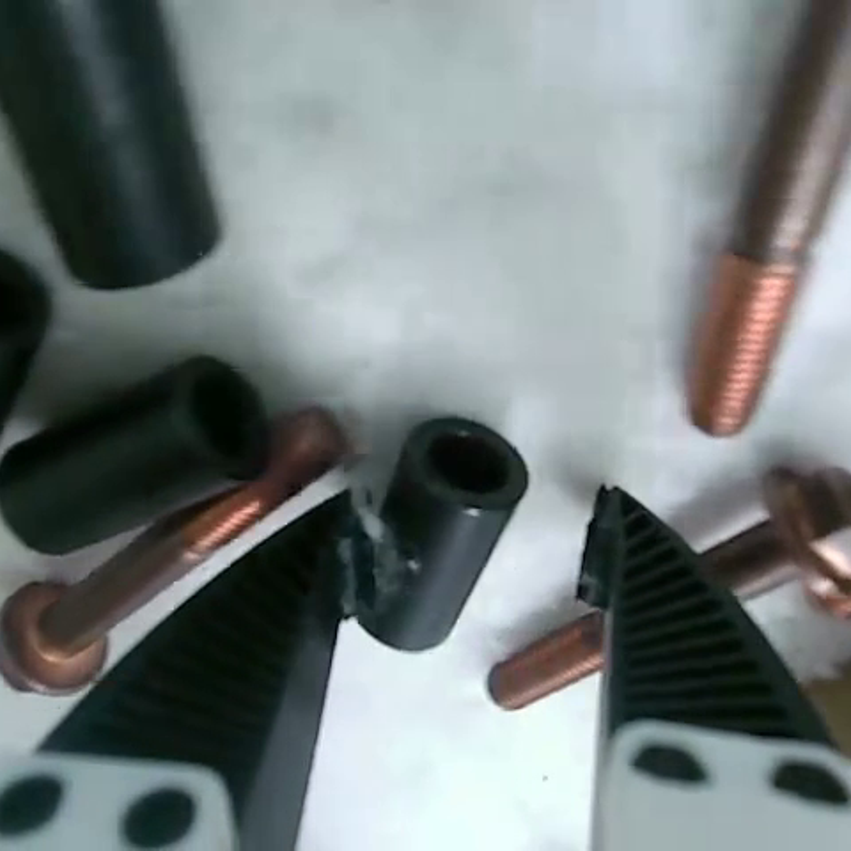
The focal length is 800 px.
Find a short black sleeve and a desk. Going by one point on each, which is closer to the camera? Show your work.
Short black sleeve: at (445, 532), depth ≈ 12.3 cm
Desk: at (394, 142), depth ≈ 10.0 cm
Depths: 10.0 < 12.3
Closer to the camera: desk
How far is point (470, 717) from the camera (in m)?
0.181
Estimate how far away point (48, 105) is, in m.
0.086
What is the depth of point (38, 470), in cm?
11.8
